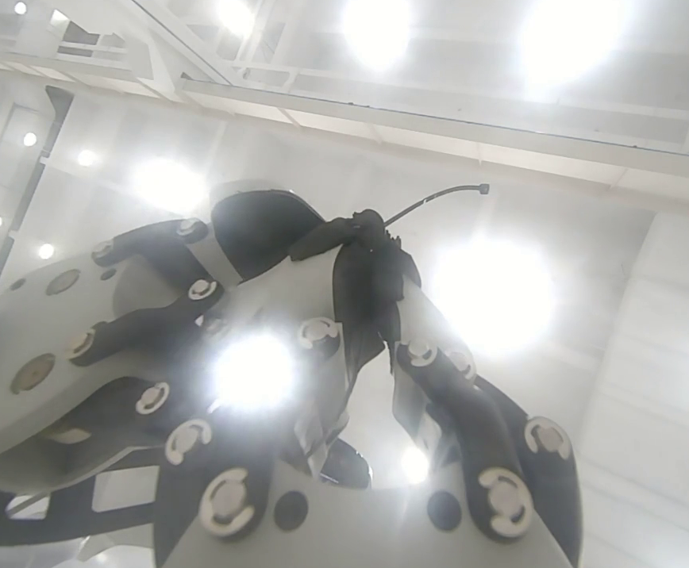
When you look at this picture and think about how far things are from the camera, which would you say is nearer, point (500, 14) or point (143, 122)? Answer in JSON.
Answer:
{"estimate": "point (500, 14)"}
Between point (143, 122) and point (29, 235), how far is it, in meters? Answer in JSON.
Answer:
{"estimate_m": 4.86}
Point (543, 5) is it farther from camera than point (216, 136)? Answer in JSON.
Answer:
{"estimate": false}
Camera-to-point (29, 235) range, in meters? Answer in JSON.
Answer:
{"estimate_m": 10.87}
Of point (109, 94) and point (406, 464), which is a longer way from the camera? Answer in JSON.
Answer:
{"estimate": "point (109, 94)"}
Roughly how far is point (543, 5) from point (500, 14) in the actual scene, in meters? Answer in JSON.
Answer:
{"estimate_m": 0.73}
